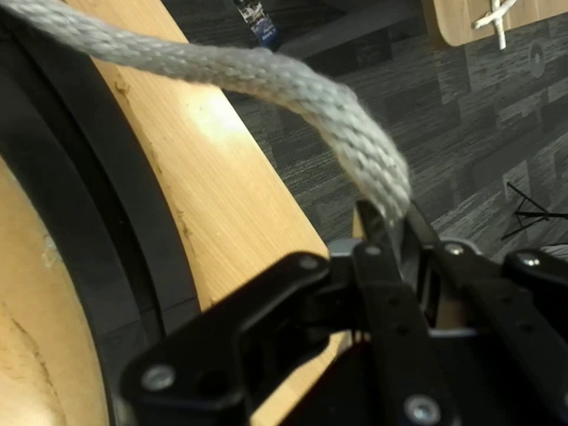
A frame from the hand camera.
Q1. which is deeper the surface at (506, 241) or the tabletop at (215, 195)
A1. the surface at (506, 241)

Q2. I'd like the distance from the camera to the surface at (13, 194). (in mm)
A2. 249mm

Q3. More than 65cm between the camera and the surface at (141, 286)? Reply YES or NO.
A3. NO

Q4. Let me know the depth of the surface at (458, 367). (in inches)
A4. 3.3in

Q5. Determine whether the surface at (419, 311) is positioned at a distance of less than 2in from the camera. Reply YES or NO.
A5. NO

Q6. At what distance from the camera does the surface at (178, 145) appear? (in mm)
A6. 360mm

